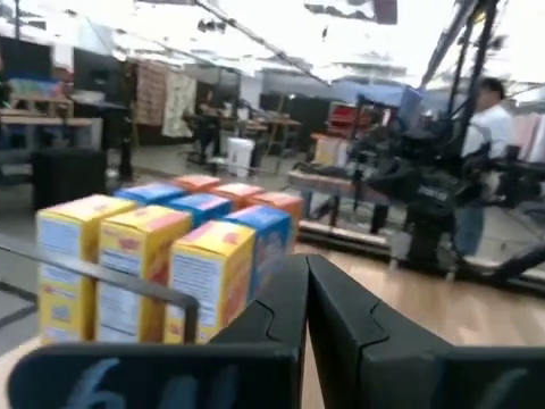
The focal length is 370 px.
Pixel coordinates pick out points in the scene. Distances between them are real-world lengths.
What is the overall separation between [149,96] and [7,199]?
2.179 metres

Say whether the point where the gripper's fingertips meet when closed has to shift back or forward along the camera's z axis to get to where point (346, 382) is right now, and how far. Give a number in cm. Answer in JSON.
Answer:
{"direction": "back", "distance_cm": 4.2}

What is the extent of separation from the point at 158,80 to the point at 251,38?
1359 millimetres

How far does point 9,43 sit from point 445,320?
15.143 feet

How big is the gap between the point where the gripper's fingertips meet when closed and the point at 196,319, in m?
0.076

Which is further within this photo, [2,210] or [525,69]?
[525,69]

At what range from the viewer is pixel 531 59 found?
4.078 meters

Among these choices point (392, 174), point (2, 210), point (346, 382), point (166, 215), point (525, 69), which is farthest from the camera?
point (525, 69)

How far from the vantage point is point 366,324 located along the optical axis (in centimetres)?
6.4

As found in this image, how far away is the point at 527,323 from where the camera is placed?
0.571 metres

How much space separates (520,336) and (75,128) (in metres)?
4.201

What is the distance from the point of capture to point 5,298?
203.7cm

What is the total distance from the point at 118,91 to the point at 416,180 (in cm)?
448.8

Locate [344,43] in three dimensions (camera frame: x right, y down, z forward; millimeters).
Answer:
(893, -1985, 4537)

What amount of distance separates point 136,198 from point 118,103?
14.808 feet

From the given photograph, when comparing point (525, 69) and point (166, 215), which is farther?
point (525, 69)

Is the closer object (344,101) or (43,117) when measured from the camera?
(43,117)

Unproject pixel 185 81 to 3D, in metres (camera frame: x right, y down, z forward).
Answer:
(-1.169, -1.661, 4.977)

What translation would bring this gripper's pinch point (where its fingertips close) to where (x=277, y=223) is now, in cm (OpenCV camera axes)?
(-0.6, -0.2, 24.8)

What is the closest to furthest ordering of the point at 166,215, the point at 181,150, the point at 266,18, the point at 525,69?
1. the point at 166,215
2. the point at 525,69
3. the point at 266,18
4. the point at 181,150

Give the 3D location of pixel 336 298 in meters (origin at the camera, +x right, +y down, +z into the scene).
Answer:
(0.013, 0.019, 0.076)

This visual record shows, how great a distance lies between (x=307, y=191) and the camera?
190.2 centimetres

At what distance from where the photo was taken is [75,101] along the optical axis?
3778 mm

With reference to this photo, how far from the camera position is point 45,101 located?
11.780 ft

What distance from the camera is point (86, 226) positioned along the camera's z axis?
28.2cm

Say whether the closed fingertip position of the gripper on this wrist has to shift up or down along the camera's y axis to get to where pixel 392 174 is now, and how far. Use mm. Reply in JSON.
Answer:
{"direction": "up", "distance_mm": 68}

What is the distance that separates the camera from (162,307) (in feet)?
1.011
